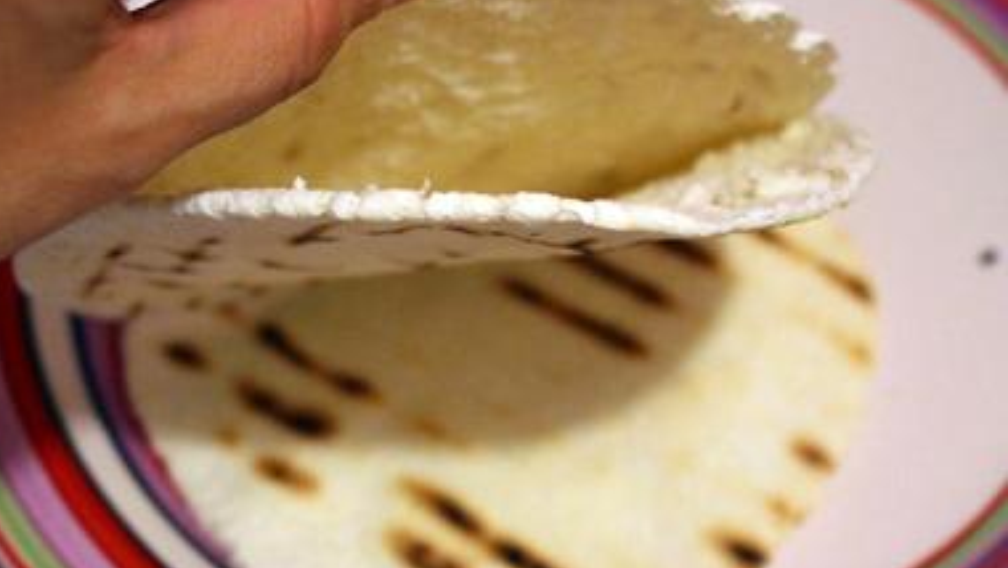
**Question:** Give me the depth of the pale tortilla located at (489, 131). Answer in cm. Number only.
**Answer:** 41.2

**Question:** How much distance separates the camera from the surface at (977, 460) (cm)? Number only.
**Answer:** 43.8

**Question:** Estimate depth: the surface at (675, 420). Answer in cm. Number only.
**Answer:** 45.5

**Question:** Tell me the distance between the camera and the surface at (168, 346). Answer in cm. Number only.
**Answer:** 47.3

